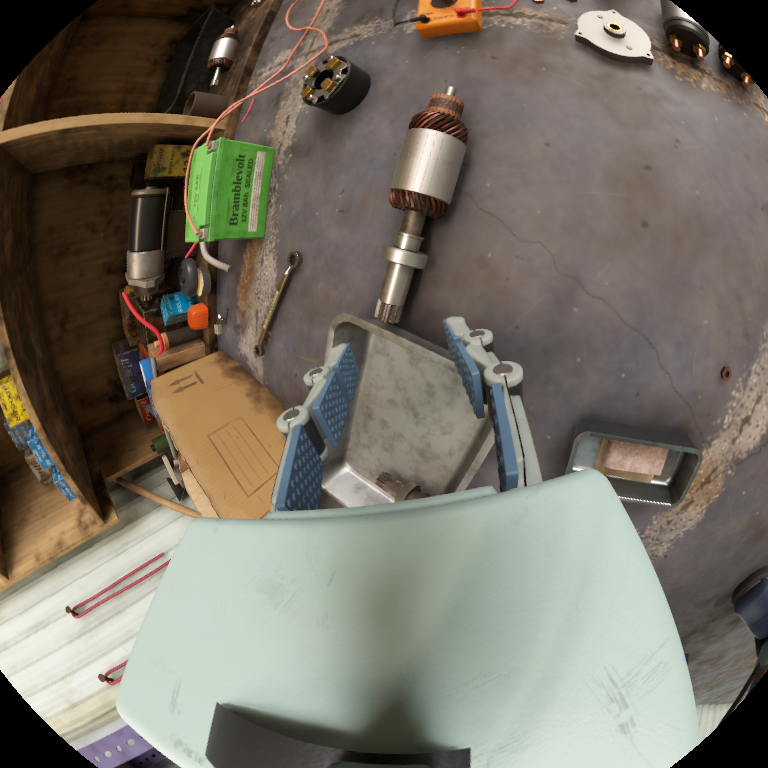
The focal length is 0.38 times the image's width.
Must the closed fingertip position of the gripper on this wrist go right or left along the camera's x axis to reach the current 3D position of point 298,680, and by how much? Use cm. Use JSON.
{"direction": "left", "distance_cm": 2.1}

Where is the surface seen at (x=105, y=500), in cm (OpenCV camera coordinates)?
(-73.9, 30.9, 46.4)

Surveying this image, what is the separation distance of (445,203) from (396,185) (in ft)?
0.143

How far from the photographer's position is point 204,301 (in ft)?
1.666

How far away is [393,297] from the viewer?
0.254m

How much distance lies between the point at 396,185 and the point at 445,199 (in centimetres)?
4.2

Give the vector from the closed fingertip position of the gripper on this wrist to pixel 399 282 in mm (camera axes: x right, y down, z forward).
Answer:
(4, -77, 77)

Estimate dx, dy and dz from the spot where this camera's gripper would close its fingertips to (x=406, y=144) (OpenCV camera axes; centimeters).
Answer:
(0.9, -18.2, 0.9)

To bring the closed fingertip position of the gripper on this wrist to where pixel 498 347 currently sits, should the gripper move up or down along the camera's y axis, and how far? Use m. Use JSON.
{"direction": "up", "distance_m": 0.020}

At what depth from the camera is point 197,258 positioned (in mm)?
481

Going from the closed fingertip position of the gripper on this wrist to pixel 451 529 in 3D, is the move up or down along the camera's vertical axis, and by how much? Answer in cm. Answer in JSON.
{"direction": "down", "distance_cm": 3.6}

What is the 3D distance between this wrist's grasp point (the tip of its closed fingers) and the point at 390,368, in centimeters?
15.6

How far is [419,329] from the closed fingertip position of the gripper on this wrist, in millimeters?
132

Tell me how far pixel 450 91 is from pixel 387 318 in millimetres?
229

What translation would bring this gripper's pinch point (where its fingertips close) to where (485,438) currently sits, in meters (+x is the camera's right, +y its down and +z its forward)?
(0.077, 0.060, 0.063)

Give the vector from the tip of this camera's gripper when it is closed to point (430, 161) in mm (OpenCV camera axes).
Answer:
(27, -160, 7)

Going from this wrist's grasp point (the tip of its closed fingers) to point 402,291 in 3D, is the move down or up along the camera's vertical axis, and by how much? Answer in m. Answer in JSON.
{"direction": "up", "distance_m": 0.071}

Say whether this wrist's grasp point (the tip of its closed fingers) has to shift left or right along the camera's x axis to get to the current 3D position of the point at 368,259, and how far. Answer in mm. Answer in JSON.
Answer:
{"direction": "left", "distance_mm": 26}

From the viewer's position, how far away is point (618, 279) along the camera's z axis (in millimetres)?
169

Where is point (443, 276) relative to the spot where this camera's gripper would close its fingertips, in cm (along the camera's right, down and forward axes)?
(4.7, -8.9, 8.8)
